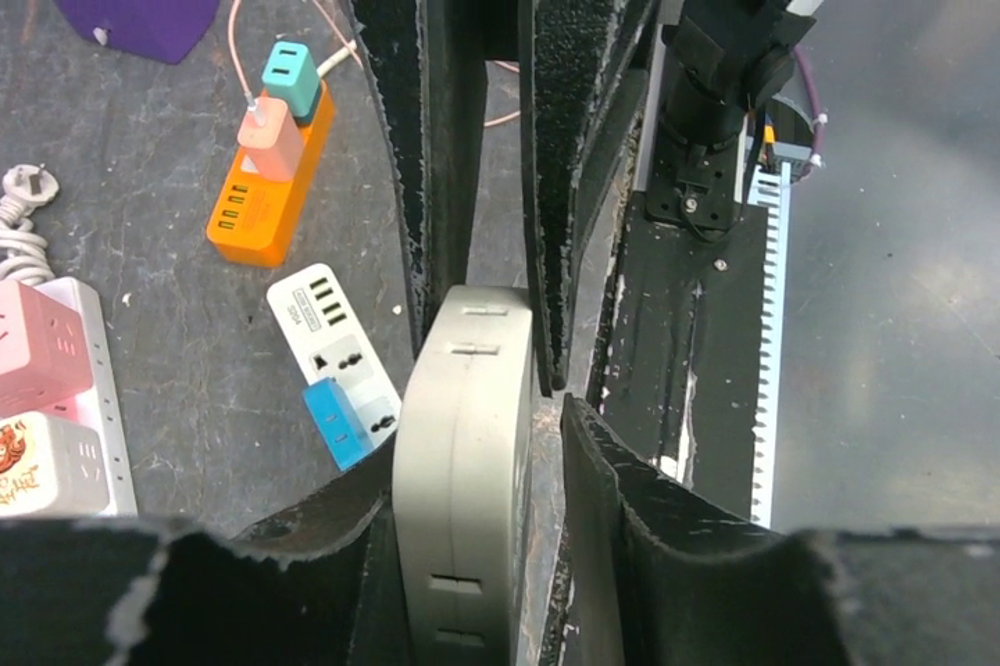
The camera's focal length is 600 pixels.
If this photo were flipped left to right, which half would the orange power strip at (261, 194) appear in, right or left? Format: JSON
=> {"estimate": "right"}
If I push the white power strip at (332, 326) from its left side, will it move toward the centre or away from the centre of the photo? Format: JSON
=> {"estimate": "toward the centre"}
